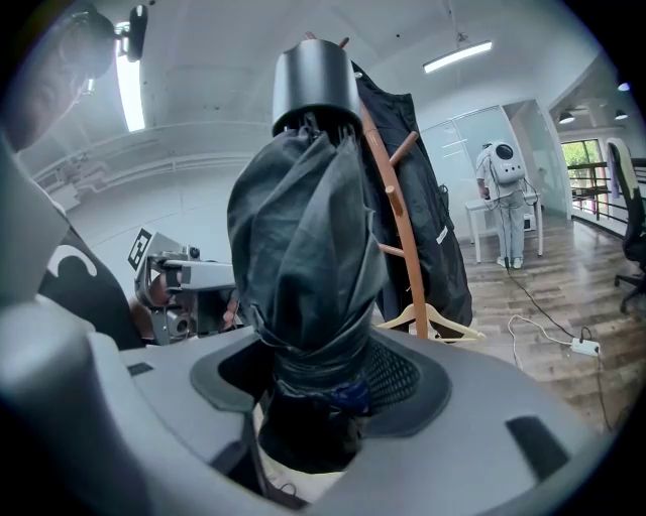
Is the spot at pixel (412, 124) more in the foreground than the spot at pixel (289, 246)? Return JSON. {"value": false}
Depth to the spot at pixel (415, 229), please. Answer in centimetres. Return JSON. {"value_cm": 32.6}
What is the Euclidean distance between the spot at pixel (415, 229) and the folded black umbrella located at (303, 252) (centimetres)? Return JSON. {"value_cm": 35.1}
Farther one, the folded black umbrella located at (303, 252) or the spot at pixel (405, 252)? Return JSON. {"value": "spot at pixel (405, 252)"}
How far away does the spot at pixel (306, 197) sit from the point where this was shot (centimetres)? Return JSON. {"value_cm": 6.7}
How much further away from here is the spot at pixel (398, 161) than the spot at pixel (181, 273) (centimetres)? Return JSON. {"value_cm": 17.1}
